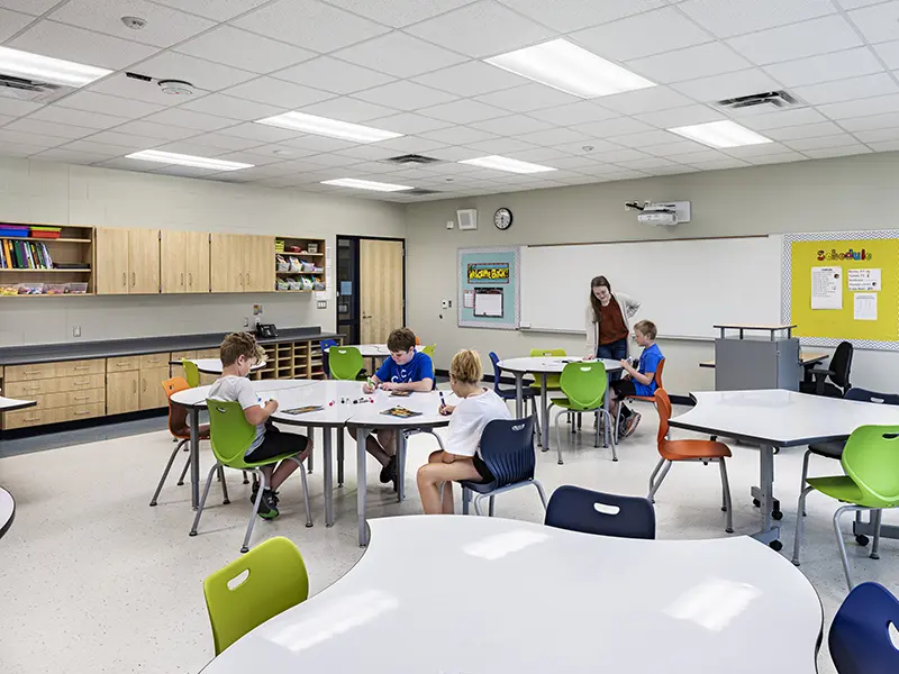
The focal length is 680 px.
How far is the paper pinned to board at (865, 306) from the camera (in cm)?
712.9
